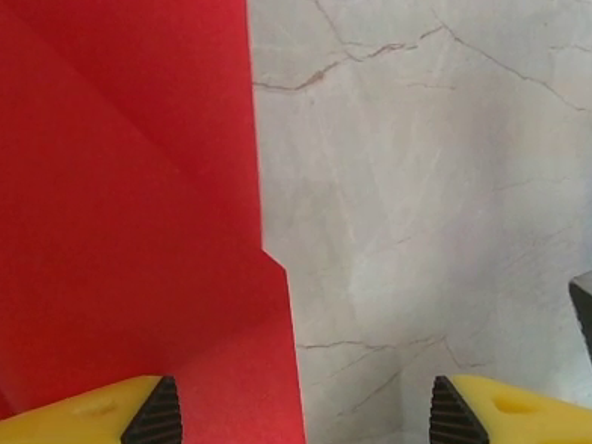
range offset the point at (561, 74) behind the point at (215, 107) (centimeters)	9.7
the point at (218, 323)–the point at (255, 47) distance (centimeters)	5.1
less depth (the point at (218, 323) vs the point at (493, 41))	point at (218, 323)
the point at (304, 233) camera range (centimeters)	12.8
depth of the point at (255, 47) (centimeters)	11.1
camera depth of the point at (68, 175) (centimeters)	8.2
